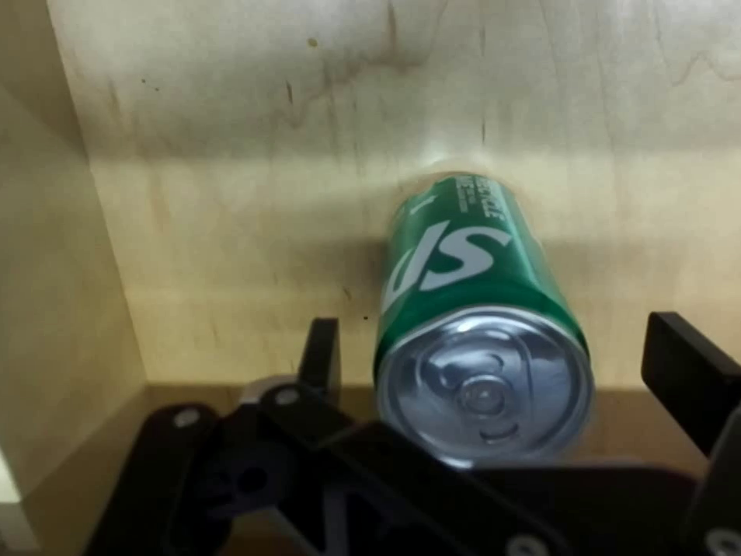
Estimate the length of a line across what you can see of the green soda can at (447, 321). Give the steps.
Actual size ≈ 5.0 cm
Opposite edges: (378, 330), (568, 306)
Apparent size = √((568 - 378)² + (330 - 306)²) = 192 px
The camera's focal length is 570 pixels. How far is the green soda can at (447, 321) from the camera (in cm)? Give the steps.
Distance from the camera = focal length × actual size / apparent size = 570 × 5.0 / 192 = 14.8 cm
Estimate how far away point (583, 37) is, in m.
0.199
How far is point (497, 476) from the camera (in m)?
0.094
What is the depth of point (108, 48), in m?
0.210
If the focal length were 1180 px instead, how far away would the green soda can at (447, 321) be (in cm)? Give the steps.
Distance from the camera = focal length × actual size / apparent size = 1180 × 5.0 / 192 = 30.7 cm
